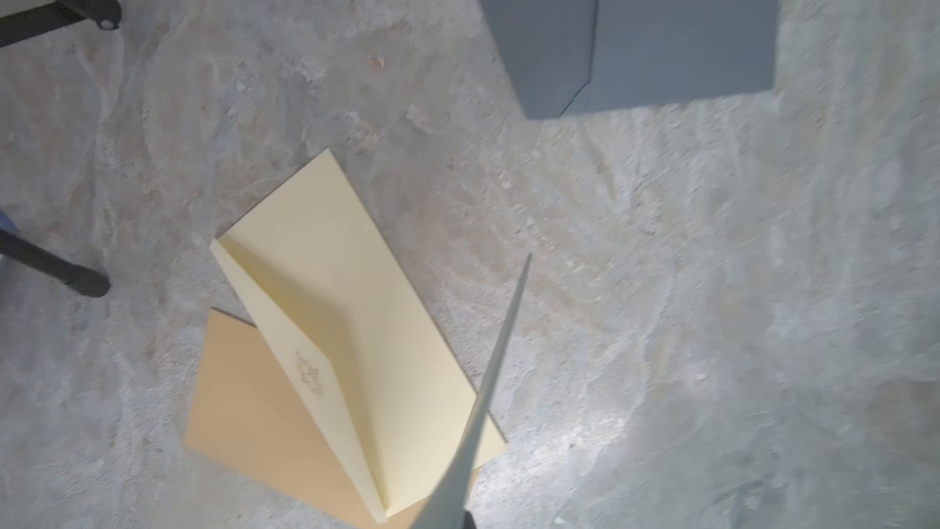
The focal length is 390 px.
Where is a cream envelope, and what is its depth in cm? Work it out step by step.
Pixel: (347, 326)
Edges: (288, 377), (418, 298)
Apparent size = sqrt((418 - 288)^2 + (377 - 298)^2) = 152 px
Real size ≈ 11.3 cm
Distance from the camera = focal length * real size / apparent size = 390 * 11.3 / 152 = 29.0 cm
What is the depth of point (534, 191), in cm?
23.9
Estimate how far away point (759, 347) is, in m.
0.232
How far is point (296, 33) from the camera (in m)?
0.248
